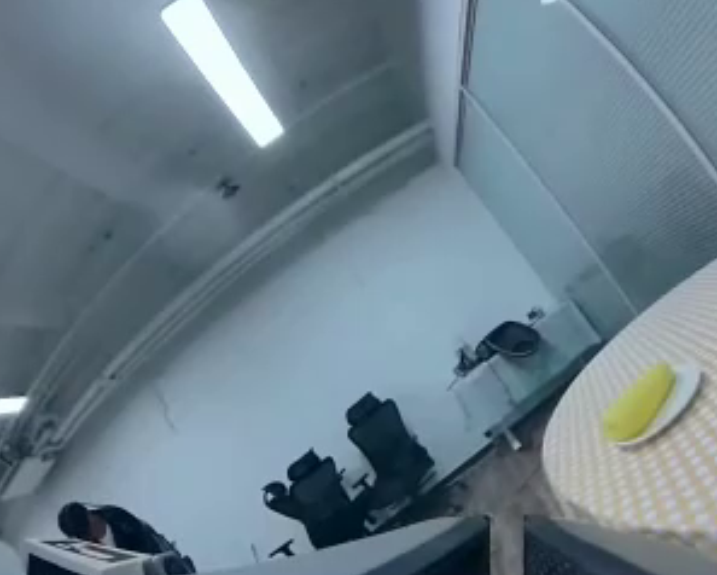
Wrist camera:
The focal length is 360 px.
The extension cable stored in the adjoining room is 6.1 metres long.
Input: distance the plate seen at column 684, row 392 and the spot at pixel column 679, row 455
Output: About 13.1 centimetres.
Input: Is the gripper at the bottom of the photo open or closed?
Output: Open, with a narrow gap
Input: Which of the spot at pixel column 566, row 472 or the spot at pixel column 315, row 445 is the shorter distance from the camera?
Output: The spot at pixel column 566, row 472.
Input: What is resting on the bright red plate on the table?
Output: The plate is white rather than red, and an elongated yellow object rests on it.
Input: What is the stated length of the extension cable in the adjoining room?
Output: 6.1 metres
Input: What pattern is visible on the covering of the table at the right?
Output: A checkered pattern
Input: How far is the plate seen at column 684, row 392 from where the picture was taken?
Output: About 32.3 centimetres.
